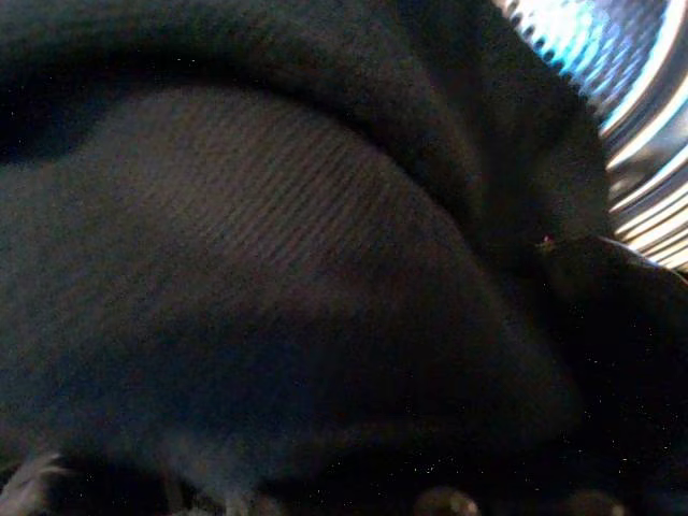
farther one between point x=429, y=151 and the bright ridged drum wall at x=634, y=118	the bright ridged drum wall at x=634, y=118
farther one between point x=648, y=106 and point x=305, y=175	point x=648, y=106
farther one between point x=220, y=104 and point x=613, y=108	point x=613, y=108
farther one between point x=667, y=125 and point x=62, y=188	point x=667, y=125
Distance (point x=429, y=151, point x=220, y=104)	3 cm
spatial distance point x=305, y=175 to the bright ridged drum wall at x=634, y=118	44 cm
